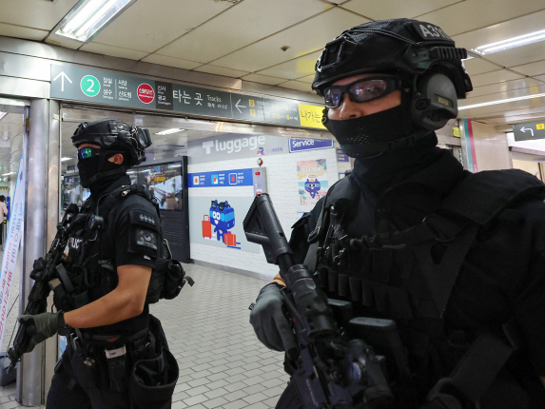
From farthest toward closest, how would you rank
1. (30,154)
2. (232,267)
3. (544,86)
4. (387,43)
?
(232,267), (544,86), (30,154), (387,43)

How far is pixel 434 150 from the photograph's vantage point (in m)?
0.87

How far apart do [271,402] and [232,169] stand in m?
4.87

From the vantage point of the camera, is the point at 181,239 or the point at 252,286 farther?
the point at 181,239

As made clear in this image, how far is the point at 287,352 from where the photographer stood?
826mm

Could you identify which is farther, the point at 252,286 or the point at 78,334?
the point at 252,286

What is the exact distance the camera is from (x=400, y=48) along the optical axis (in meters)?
0.85

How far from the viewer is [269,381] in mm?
2988

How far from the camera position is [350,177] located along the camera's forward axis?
3.28 feet

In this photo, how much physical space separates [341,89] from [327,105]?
73mm

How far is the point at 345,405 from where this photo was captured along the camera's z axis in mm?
699

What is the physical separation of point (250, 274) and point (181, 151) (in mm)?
3457

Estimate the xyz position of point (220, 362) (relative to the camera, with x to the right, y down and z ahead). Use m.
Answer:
(-0.47, 1.43, 3.37)

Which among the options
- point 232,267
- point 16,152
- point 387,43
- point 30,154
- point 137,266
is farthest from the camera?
point 16,152

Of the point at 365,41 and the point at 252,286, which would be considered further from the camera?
the point at 252,286

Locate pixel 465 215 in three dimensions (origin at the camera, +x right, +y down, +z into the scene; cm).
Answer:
(36, 2, 69)

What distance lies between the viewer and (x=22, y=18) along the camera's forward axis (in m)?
2.55

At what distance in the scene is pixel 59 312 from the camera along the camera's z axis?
1.58 meters

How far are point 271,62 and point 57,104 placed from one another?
6.39ft

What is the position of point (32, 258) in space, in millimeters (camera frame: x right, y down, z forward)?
(-1779, 399, 2770)

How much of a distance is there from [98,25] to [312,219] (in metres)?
2.52

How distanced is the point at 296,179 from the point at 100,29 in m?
3.72

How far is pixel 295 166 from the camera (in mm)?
5996
